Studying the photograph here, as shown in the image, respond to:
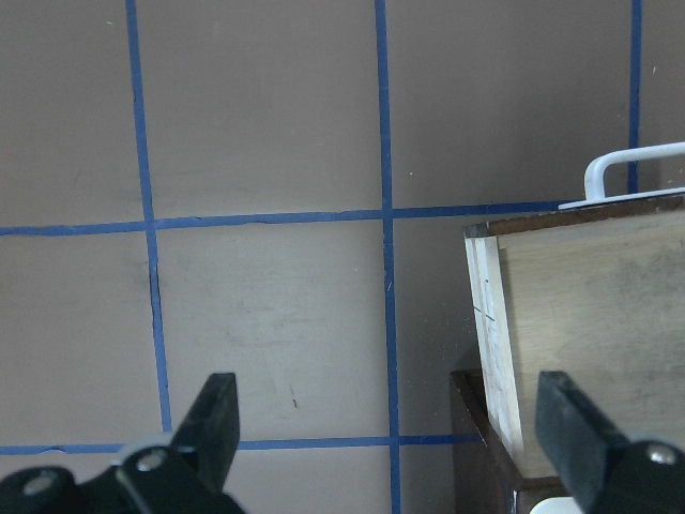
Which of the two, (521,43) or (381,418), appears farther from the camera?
(381,418)

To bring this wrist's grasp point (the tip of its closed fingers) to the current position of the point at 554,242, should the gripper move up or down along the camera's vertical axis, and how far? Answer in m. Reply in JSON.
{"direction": "up", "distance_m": 0.049}

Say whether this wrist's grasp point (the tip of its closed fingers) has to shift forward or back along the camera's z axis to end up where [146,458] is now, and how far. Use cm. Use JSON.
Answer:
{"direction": "back", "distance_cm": 6.1}

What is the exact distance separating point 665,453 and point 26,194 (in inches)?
22.20

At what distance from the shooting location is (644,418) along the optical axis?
0.374 m

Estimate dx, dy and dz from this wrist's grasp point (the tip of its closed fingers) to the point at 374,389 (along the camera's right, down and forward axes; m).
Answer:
(0.012, 0.097, 0.351)

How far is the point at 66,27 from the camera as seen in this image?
477 mm

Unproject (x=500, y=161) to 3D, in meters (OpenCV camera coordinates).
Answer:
(0.144, -0.092, 0.483)

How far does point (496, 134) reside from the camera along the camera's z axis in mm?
480

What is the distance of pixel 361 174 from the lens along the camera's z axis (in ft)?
1.598

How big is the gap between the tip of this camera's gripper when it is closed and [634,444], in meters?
0.074

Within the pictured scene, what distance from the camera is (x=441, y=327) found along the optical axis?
501 mm

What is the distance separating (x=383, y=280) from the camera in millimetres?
498

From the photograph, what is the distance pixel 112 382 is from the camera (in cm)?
51.6

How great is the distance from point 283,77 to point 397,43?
0.113 metres

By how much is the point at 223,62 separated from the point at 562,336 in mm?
387

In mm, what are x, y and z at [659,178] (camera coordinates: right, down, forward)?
(298, -75, 482)

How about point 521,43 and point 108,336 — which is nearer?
point 521,43

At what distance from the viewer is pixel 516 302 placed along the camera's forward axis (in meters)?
0.374

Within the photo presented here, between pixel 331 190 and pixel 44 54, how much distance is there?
30.6cm

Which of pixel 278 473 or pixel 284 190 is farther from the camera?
pixel 278 473

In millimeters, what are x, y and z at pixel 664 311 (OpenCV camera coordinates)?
(235, 41, 375)

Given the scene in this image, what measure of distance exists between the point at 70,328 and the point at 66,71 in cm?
25.5

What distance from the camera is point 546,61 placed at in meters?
0.472

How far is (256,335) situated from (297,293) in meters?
0.060
